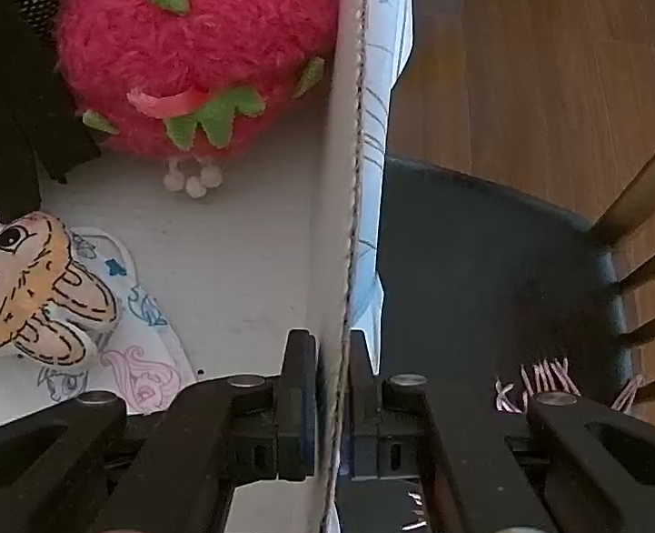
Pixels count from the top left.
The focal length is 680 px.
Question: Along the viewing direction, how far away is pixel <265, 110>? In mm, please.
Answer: 203mm

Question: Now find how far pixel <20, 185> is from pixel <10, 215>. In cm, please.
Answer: 1.2cm

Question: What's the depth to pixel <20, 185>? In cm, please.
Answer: 21.9cm

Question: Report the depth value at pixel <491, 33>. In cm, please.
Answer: 117.4cm

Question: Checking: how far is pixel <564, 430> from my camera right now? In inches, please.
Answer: 3.1in

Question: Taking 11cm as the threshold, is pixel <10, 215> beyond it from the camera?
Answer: yes

